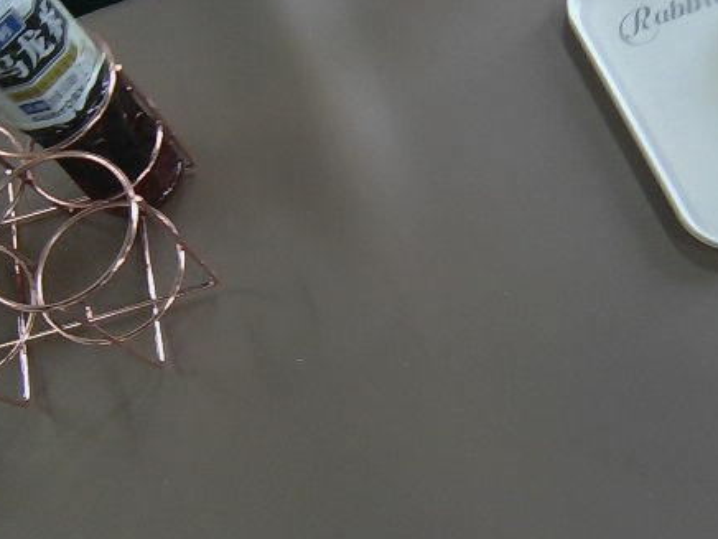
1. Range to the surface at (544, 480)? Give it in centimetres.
Approximately 42 cm.
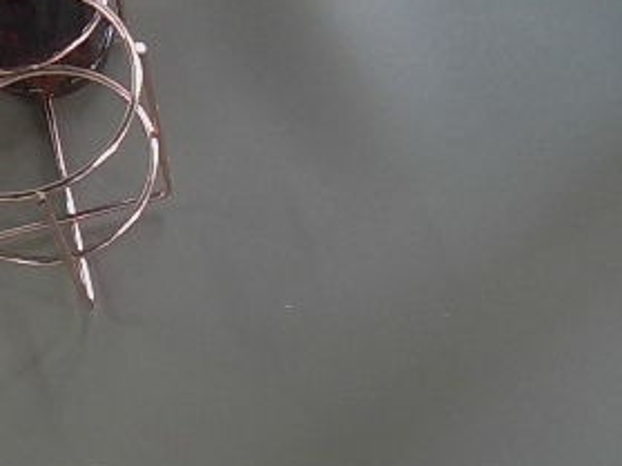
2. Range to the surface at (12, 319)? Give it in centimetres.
Approximately 44 cm.
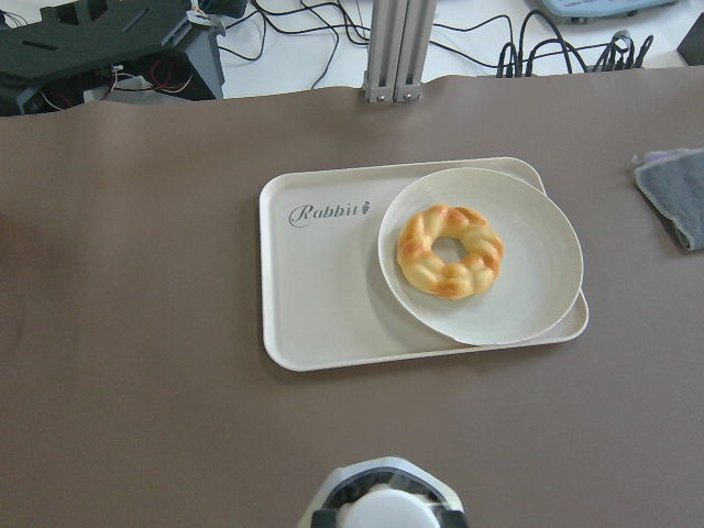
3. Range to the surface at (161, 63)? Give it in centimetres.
Approximately 68 cm.
